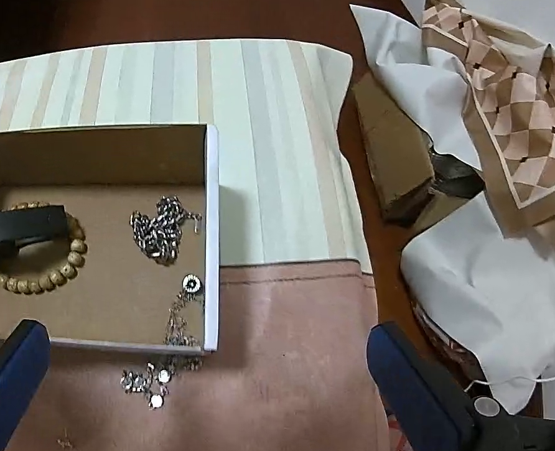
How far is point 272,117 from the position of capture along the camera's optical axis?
0.297m

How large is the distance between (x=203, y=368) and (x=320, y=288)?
0.091m

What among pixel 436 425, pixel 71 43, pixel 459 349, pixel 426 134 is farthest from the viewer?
pixel 71 43

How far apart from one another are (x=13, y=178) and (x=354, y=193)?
27.0cm

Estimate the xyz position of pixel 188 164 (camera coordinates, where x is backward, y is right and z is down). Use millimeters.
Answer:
(-239, -57, -39)

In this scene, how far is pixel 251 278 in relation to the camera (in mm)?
249

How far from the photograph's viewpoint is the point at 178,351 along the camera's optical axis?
0.163 meters

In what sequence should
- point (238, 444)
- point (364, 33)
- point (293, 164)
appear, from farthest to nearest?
point (364, 33)
point (293, 164)
point (238, 444)

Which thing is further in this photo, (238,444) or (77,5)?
(77,5)

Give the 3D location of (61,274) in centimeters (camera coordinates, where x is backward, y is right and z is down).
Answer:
(-22.1, -14.0, 3.3)

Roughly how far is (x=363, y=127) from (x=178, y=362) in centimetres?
65.3

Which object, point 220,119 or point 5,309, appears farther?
point 220,119

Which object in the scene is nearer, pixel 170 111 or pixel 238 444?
pixel 238 444

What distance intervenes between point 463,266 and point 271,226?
48.6cm

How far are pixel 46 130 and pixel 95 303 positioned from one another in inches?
4.49

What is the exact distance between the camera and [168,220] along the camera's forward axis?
0.248 metres

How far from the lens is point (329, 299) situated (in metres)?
0.252

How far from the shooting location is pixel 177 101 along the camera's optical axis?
290mm

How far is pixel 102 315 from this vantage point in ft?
0.730

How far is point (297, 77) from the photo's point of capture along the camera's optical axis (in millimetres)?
317

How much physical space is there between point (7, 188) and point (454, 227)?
0.644m

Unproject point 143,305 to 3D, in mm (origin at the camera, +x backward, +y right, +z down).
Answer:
(-230, -84, 51)

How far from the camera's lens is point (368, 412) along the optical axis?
23.0 cm
